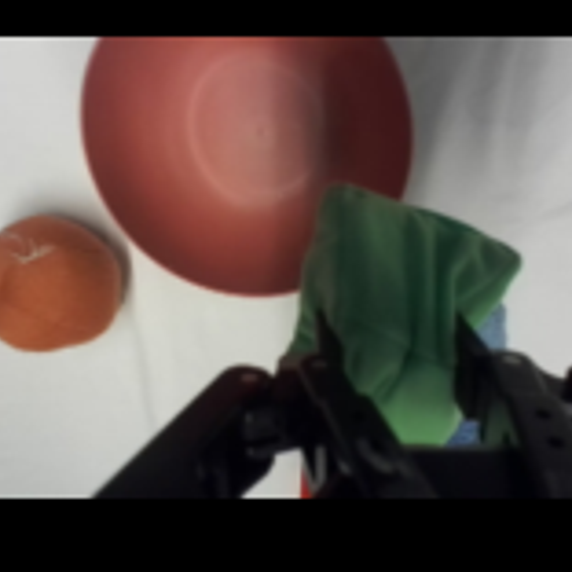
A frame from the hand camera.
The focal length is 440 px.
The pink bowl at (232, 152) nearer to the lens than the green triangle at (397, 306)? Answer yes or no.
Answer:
no
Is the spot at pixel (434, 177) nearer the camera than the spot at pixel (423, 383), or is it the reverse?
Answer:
the spot at pixel (423, 383)
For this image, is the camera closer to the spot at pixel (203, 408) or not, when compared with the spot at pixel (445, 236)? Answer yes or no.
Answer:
yes
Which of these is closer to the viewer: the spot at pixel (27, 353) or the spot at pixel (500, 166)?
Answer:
The spot at pixel (500, 166) sits closer.
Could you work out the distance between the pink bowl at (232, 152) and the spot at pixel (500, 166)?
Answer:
Just about 0.173 meters.
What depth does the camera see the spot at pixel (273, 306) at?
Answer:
Its depth is about 0.341 meters.
